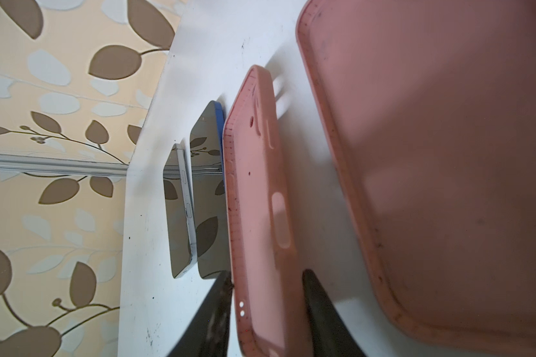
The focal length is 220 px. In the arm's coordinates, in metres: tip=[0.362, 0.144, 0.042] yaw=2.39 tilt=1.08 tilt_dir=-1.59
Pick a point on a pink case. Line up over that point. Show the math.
Pink case: at (248, 159)
Going straight down, the gripper lands at: (307, 272)
Offset right in the image ≈ -0.035 m
Offset up in the image ≈ 0.061 m
Image right, in the arm's axes = (cos(yaw), sin(yaw)) = (cos(2.39), sin(2.39)) = (-0.731, 0.683)
Image up, in the arm's axes = (-sin(yaw), cos(yaw)) = (-0.683, -0.731)
Move = offset right × image right + offset up × image up = -0.035 × (-0.731, 0.683) + 0.061 × (-0.683, -0.731) = (-0.016, -0.068) m
Goal = tip + move = (0.362, 0.144) + (-0.016, -0.068) = (0.346, 0.076) m
Distance to move = √((-0.016)² + (-0.068)²) = 0.070 m
Already lined up (within 0.02 m)? 0.070 ≥ 0.02, so no
